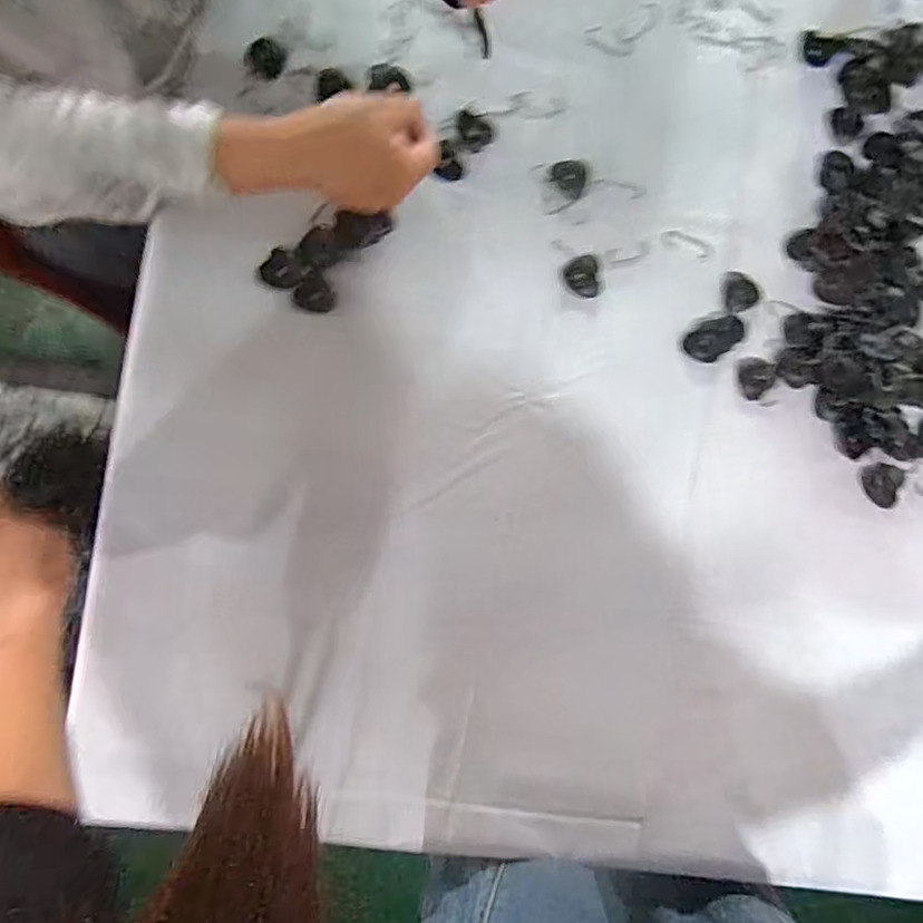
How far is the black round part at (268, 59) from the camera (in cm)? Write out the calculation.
Endpoints: (267, 37), (267, 81)
Physical span ≈ 3.8 cm
Apparent span = 81 − 37 = 44 px
Focal length ≈ 630 px
Distance = focal length × physical span / apparent span = 630 × 3.8 / 44 = 54.4 cm
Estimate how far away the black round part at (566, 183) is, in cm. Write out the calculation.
Endpoints: (548, 178), (589, 178)
Physical span ≈ 3.6 cm
Apparent span = 589 − 548 = 41 px
Distance = focal length × physical span / apparent span = 630 × 3.6 / 41 = 55.3 cm
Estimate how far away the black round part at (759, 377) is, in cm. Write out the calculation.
Endpoints: (755, 357), (755, 401)
Physical span ≈ 3.8 cm
Apparent span = 401 − 357 = 44 px
Distance = focal length × physical span / apparent span = 630 × 3.8 / 44 = 54.4 cm
